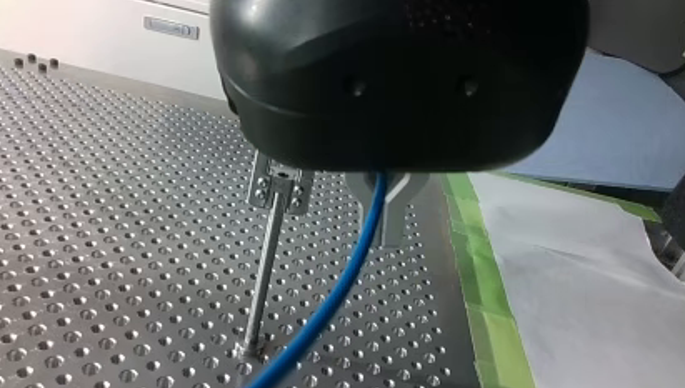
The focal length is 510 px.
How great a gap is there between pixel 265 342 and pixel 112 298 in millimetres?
103

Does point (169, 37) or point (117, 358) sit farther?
point (169, 37)

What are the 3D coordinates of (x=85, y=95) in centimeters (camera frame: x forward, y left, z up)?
(61.9, 31.0, 11.9)

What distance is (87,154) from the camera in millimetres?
490

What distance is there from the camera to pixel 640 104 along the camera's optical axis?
97.4 cm

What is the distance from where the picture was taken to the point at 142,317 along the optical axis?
12.75 inches

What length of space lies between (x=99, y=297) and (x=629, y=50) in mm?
1179

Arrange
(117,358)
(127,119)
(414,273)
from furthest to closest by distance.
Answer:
(127,119) → (414,273) → (117,358)

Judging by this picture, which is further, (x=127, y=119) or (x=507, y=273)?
(x=127, y=119)

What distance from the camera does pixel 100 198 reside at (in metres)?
0.427

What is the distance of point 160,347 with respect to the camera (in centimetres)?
30.1

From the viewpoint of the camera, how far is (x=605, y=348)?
414 mm

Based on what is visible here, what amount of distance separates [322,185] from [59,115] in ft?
0.962

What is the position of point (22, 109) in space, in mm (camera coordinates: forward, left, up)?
(546, 342, 91)

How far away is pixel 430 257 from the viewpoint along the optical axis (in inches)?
18.43

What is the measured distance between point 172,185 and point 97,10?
81.3 cm

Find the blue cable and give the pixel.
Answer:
(342, 285)

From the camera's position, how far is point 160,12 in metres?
1.096
